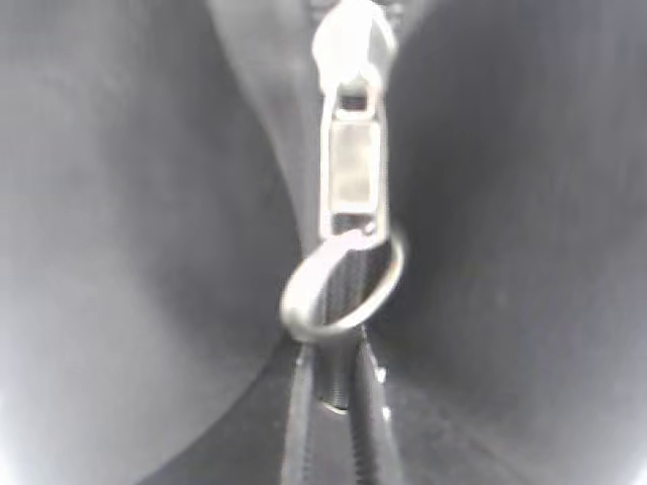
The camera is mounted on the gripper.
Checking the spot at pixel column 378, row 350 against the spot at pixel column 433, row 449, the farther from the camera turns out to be the spot at pixel column 378, row 350.
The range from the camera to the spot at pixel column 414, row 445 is 7 centimeters.
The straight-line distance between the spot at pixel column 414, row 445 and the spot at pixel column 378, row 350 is 3 centimeters.
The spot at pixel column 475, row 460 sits 7 centimeters from the camera.
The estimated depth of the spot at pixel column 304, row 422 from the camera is 8 centimeters.
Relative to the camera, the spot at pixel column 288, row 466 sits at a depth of 6 centimeters.
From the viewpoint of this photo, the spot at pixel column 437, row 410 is 8 centimeters away.
